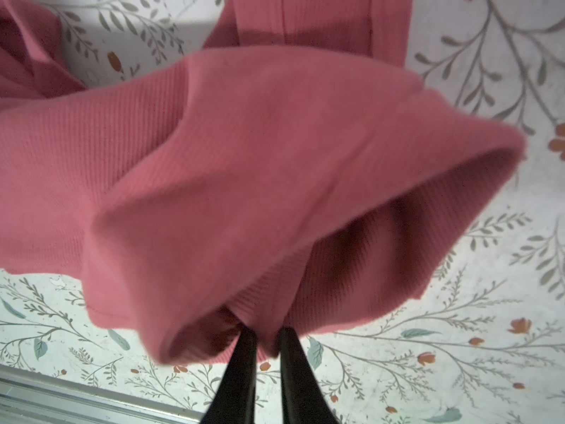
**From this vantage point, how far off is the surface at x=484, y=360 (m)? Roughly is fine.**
About 0.17 m from the camera.

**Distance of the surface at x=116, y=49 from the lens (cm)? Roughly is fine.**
Its depth is about 12 cm.

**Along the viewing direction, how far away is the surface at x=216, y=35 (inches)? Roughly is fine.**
Somewhere near 4 in.

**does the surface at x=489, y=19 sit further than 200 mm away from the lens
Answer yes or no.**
no

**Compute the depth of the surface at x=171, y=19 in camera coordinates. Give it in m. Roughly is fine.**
Roughly 0.11 m from the viewpoint.

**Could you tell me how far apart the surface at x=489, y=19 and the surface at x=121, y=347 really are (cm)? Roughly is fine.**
Best guess: 32 cm.

